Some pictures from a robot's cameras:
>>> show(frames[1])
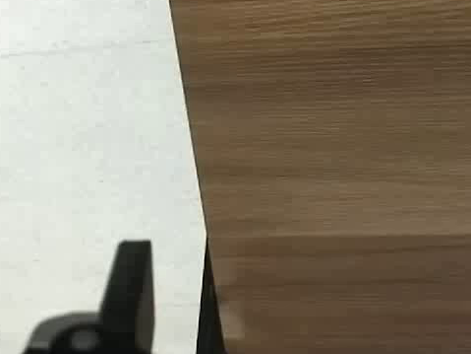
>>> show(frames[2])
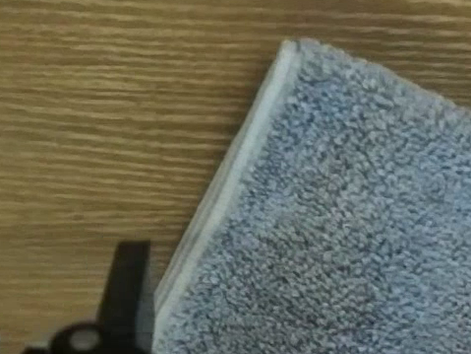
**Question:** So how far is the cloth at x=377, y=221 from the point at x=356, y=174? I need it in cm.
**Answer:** Roughly 1.9 centimeters.

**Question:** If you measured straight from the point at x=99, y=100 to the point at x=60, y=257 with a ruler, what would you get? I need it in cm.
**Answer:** Roughly 6.3 centimeters.

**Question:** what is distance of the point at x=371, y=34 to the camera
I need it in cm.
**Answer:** Roughly 24.8 centimeters.

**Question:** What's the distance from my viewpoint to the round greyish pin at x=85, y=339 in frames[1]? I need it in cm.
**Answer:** Roughly 11.2 centimeters.

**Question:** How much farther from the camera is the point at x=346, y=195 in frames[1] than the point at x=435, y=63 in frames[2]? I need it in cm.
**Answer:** 41.2 centimeters.

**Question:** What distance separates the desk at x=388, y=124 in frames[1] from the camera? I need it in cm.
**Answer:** Roughly 62.2 centimeters.

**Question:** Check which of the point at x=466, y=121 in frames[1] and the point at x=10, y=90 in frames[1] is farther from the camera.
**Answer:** The point at x=10, y=90 in frames[1].

